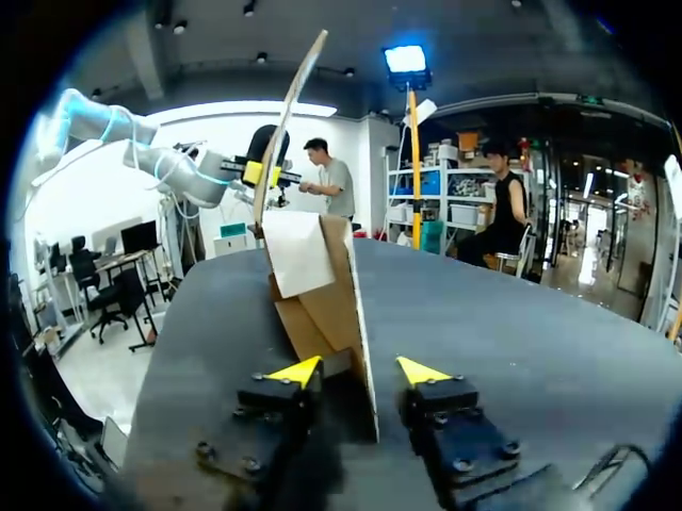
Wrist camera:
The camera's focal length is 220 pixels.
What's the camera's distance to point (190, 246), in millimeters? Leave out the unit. 1567
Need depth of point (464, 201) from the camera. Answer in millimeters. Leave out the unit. 2566
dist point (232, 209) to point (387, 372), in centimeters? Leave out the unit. 308.7
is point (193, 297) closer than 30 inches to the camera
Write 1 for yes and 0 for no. 1
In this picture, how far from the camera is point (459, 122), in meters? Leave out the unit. 2.684
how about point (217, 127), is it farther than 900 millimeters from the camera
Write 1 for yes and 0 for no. 1
